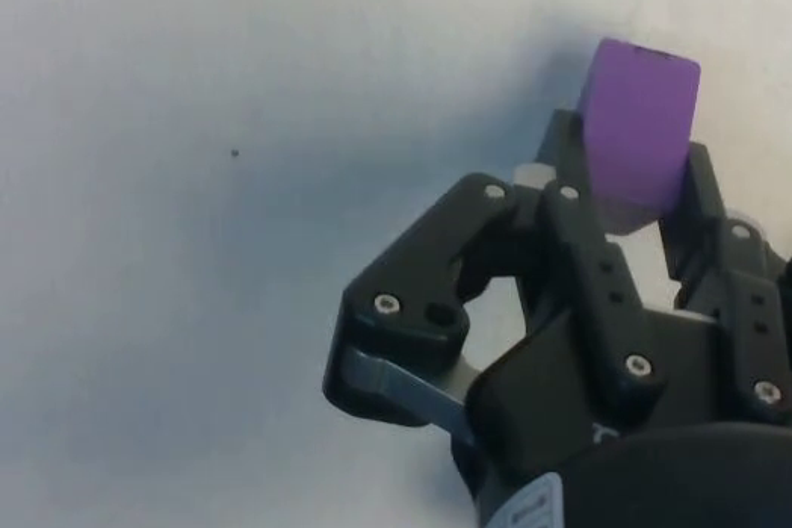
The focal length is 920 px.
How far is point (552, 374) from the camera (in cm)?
14.3
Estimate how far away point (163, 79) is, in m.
0.28
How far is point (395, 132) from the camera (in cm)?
28.9
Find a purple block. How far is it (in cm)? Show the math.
Location: (640, 90)
Edges: (583, 117), (689, 137)
Apparent size = sqrt((689 - 583)^2 + (137 - 117)^2) = 108 px
Actual size: about 2.6 cm
Depth = focal length * actual size / apparent size = 920 * 2.6 / 108 = 22.1 cm
